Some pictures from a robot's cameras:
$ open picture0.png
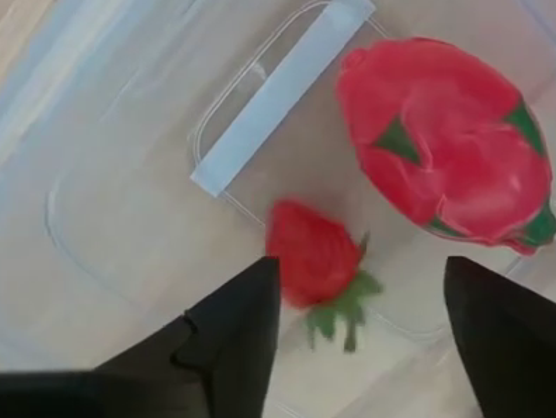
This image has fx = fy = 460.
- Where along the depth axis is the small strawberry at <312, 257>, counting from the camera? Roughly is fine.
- 152 millimeters
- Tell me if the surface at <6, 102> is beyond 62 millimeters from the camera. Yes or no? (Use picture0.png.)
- Yes
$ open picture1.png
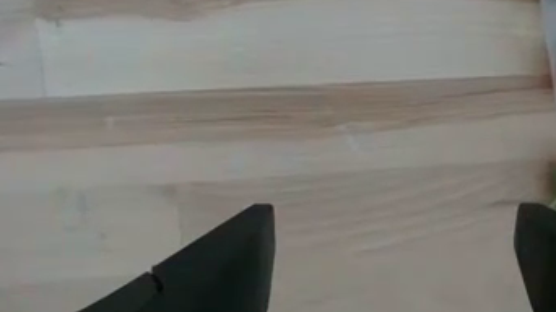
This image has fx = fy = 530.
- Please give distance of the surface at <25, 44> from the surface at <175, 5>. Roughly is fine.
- 71 millimeters
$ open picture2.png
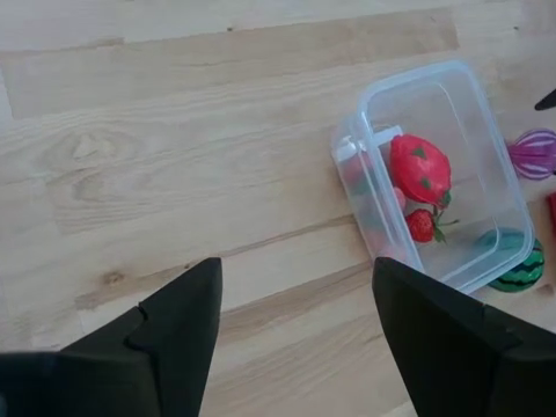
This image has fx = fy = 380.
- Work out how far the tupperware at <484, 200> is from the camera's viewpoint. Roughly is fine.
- 335 millimeters
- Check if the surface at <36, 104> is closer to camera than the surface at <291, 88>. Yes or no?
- Yes
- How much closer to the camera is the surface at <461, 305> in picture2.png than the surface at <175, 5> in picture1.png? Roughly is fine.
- 183 millimeters
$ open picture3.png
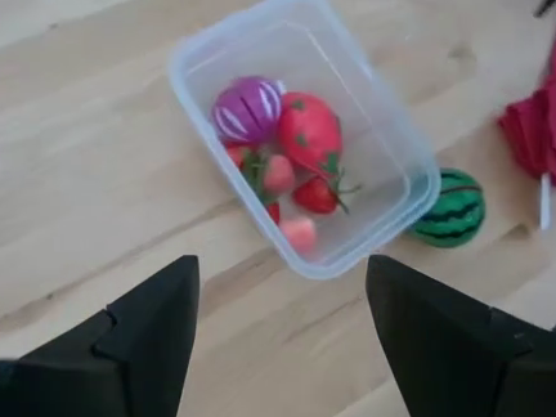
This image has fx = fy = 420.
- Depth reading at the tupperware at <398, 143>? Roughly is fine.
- 293 millimeters
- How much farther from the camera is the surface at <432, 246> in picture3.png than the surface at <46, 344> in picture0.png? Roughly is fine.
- 184 millimeters
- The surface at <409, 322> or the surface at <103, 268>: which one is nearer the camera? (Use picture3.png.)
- The surface at <409, 322>
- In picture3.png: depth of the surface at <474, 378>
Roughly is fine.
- 67 millimeters
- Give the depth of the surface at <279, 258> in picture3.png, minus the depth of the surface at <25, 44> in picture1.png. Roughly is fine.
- 74 millimeters
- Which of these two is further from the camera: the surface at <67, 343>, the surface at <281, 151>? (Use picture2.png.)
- The surface at <281, 151>
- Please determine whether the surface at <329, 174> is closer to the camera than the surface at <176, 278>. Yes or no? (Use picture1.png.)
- No
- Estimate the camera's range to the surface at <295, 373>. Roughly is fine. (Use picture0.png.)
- 189 millimeters
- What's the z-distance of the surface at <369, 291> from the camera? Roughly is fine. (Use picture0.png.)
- 175 millimeters
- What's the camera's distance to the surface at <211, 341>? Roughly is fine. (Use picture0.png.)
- 67 millimeters
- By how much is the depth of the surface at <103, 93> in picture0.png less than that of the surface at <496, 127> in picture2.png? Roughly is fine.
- 160 millimeters
